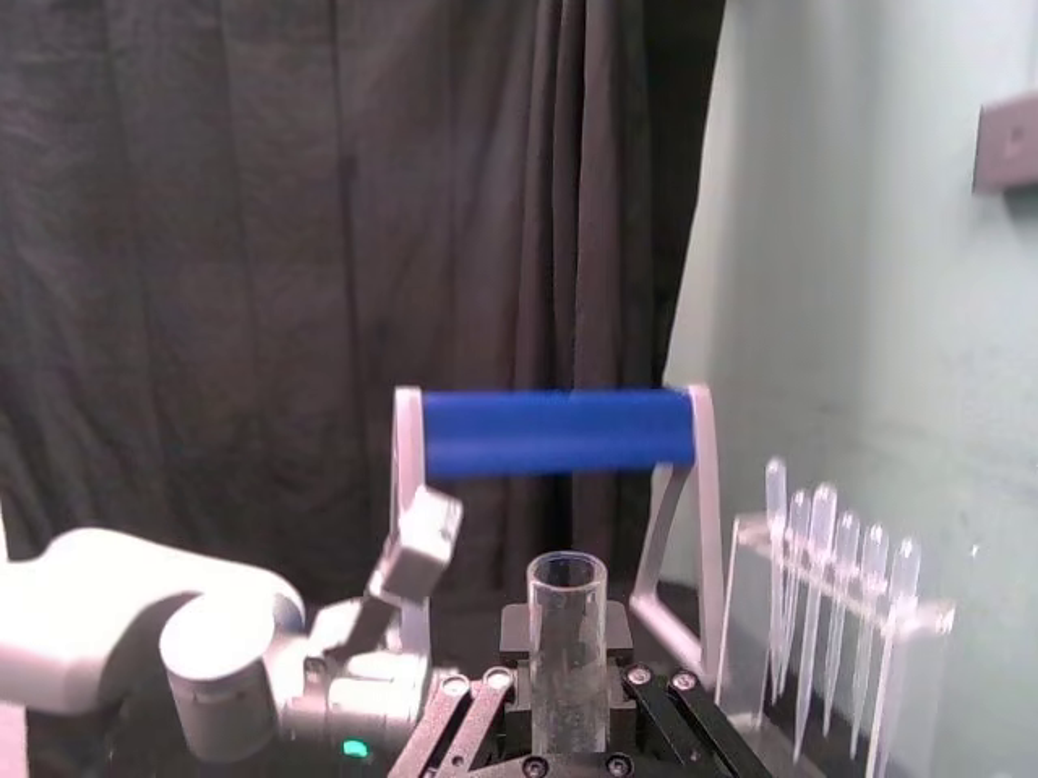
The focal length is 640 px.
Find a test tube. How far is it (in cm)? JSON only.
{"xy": [568, 728], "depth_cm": 14.0}
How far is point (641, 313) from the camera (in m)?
0.930
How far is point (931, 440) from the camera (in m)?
0.792
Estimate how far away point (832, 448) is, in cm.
96.5
